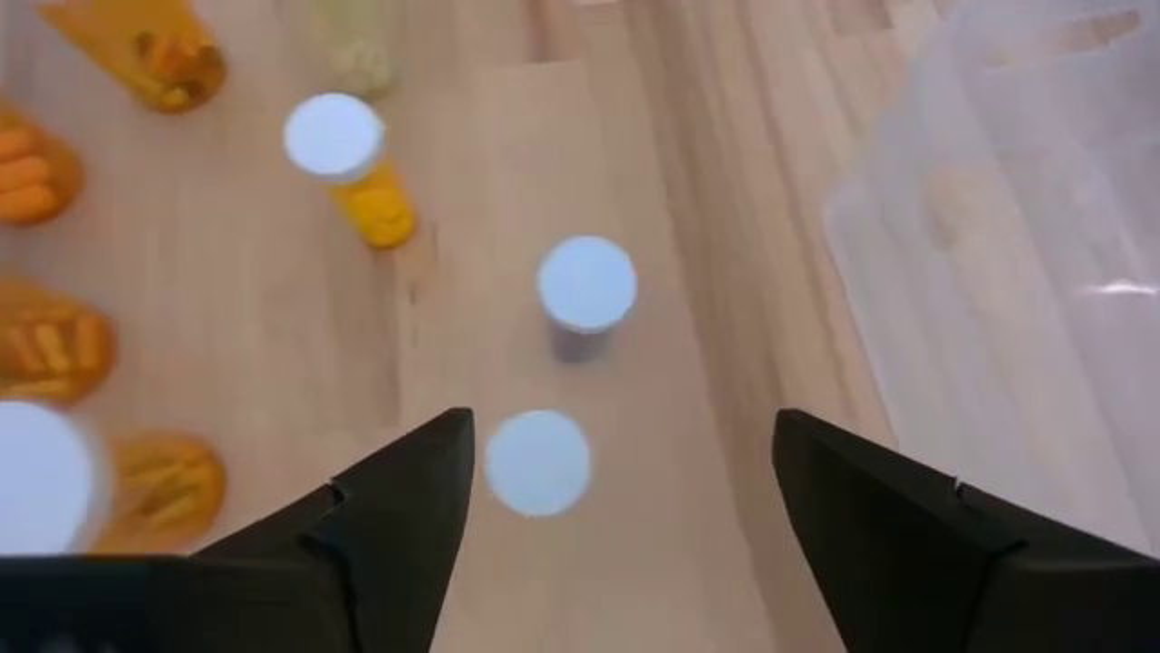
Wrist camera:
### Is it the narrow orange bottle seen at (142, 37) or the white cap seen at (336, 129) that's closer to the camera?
I'd say the white cap.

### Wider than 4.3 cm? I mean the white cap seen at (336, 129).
no

